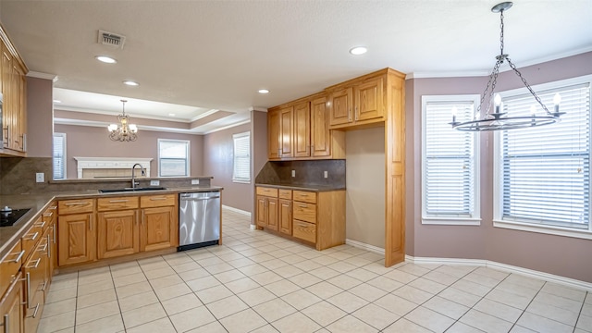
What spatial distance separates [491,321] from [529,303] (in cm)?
60

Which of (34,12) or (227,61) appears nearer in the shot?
(34,12)

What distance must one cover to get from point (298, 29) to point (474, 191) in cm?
286

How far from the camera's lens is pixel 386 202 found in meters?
3.49

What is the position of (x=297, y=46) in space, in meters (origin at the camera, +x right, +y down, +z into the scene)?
(0.01, -1.16, 2.73)

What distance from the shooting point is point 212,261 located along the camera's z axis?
147 inches

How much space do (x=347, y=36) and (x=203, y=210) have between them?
124 inches

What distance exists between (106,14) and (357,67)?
8.09ft

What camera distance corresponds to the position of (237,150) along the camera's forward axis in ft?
24.1

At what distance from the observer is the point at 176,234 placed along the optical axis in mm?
4047

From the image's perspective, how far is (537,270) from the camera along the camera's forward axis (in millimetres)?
3094

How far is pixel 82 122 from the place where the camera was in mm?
7035

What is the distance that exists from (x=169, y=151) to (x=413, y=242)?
7.52 meters

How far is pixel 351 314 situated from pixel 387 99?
239cm

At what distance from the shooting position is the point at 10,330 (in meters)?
1.40

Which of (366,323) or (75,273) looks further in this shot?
(75,273)

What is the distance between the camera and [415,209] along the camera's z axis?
3.60m

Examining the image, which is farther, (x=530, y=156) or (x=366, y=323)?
(x=530, y=156)

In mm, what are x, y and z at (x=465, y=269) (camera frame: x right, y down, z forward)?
(2037, 1238, 3381)

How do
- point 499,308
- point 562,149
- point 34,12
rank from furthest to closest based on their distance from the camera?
point 562,149 > point 499,308 > point 34,12

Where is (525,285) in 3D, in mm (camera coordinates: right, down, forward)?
(2399, 1241, 2939)

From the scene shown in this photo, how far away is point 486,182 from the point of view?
3.43 metres

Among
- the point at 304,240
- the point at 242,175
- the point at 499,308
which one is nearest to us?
the point at 499,308
